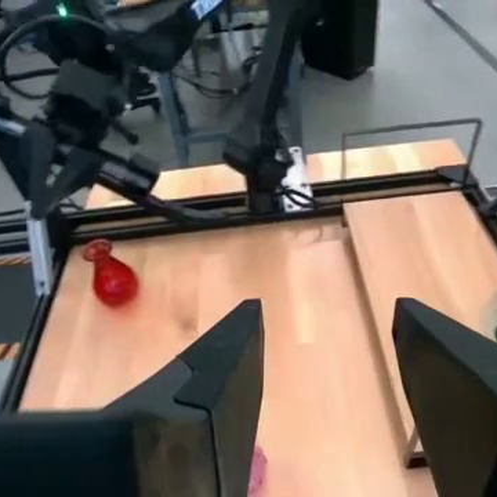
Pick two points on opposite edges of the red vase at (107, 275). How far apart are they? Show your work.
Physical size ≈ 10.1 cm
Edge pixels: (85, 247), (128, 300)
Size in the image = √((128 - 85)² + (300 - 247)²) = 68 px
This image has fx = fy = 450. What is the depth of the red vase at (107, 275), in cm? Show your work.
Depth = focal length · physical size / size in the image = 450 · 10.1 / 68 = 66.8 cm
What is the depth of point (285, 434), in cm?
53.6
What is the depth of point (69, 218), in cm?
80.4
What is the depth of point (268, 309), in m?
0.666
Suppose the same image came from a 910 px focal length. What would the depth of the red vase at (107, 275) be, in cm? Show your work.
Depth = focal length · physical size / size in the image = 910 · 10.1 / 68 = 135.2 cm
